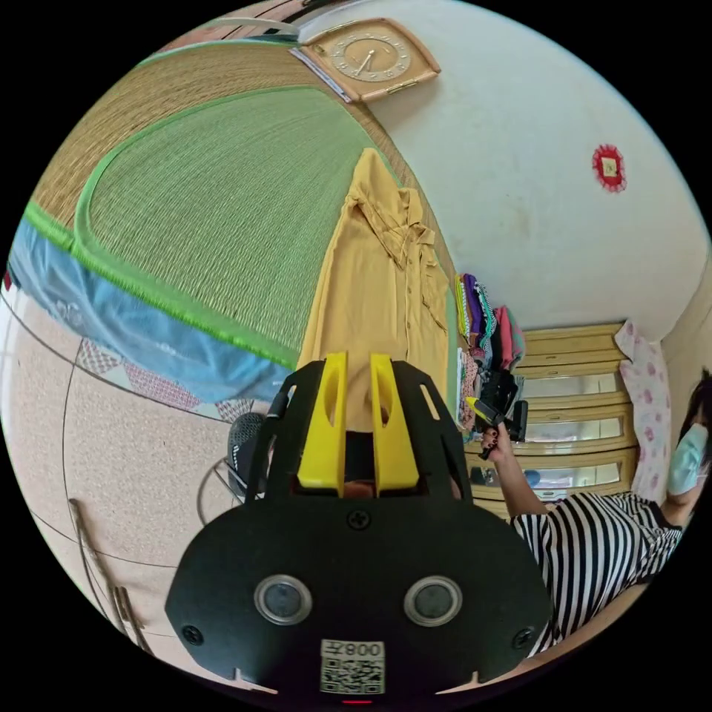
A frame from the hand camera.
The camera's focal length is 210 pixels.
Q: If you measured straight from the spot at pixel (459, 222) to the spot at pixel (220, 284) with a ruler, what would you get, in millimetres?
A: 1159 millimetres
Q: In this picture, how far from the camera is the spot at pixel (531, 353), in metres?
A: 1.485 metres
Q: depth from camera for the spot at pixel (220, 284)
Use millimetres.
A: 156 millimetres
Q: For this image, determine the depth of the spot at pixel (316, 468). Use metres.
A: 0.064 metres
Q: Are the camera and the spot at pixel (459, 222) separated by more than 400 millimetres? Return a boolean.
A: true
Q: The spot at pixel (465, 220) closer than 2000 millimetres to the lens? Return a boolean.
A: true
